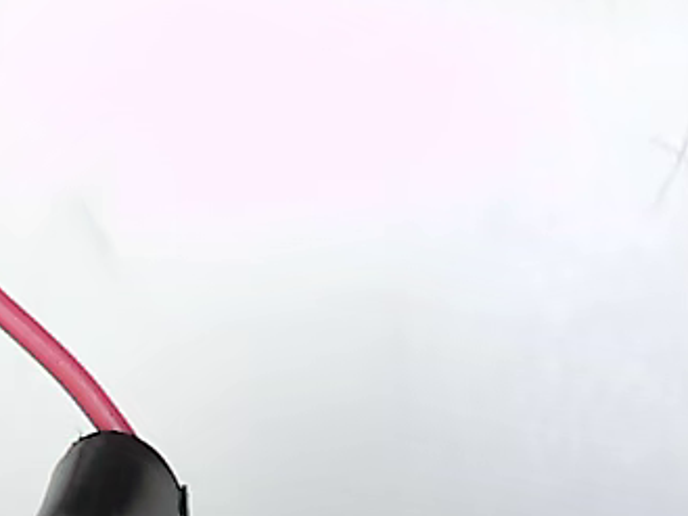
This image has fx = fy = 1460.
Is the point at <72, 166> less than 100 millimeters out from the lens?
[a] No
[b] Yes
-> a
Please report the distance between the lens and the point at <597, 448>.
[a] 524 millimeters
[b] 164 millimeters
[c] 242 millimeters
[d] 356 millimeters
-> c
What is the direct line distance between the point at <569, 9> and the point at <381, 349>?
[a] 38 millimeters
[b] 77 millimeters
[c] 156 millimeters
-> b
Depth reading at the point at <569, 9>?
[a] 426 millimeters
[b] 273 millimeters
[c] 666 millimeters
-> b
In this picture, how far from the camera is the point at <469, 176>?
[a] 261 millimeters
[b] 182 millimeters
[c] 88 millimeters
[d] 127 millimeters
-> a
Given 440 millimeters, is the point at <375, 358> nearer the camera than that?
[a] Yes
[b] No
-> a
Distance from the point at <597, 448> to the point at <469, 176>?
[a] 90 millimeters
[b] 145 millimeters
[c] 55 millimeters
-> c
